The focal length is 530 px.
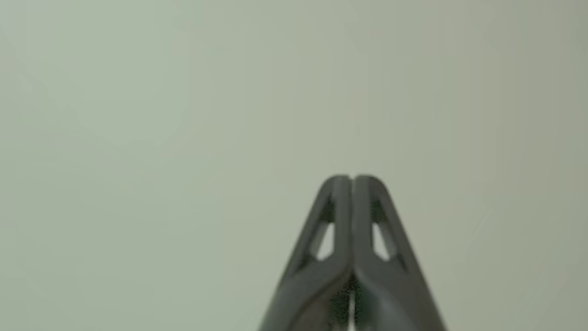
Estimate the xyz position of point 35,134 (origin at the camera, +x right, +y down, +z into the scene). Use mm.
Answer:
(-381, -46, 824)

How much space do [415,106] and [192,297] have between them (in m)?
0.532

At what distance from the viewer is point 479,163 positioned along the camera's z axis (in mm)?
763

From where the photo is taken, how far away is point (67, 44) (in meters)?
0.744

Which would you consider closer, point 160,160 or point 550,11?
point 550,11

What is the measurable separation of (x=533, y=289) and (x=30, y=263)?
2.875 ft

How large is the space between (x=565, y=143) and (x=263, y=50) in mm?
454

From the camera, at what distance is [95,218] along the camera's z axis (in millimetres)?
896

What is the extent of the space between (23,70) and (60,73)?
5.3cm

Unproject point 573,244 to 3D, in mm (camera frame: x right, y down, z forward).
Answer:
(457, 130, 815)

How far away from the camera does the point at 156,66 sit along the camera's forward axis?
74.7 cm

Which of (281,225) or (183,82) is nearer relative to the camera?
(183,82)

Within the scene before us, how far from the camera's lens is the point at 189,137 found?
2.622 ft

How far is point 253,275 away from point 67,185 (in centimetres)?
32.9

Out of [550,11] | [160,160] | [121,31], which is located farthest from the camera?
[160,160]

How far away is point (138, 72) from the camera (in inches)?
29.71

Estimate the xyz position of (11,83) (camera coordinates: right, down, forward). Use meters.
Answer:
(-0.395, -0.115, 0.783)

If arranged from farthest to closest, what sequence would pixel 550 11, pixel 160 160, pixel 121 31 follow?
1. pixel 160 160
2. pixel 121 31
3. pixel 550 11

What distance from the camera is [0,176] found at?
34.29 inches

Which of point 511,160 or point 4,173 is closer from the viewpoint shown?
point 511,160

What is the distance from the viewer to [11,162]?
85.3cm

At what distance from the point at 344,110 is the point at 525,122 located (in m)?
0.260

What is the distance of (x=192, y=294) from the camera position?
3.169ft
